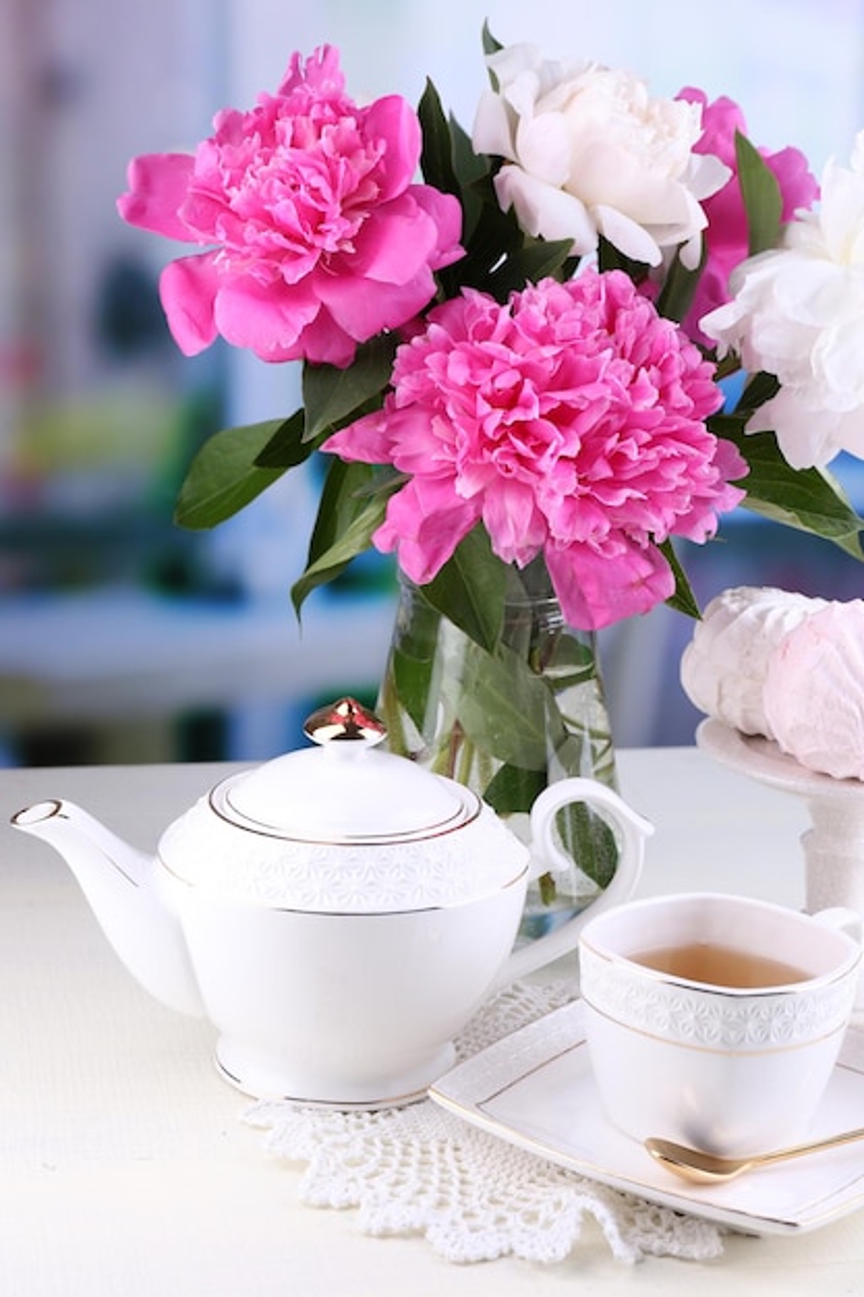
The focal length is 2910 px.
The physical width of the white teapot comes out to 18.9 cm.
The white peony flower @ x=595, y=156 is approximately 9.5 cm in width.
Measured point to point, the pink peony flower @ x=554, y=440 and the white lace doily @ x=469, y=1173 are 25.7 cm apart.
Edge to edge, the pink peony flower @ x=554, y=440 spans 14.8 cm.
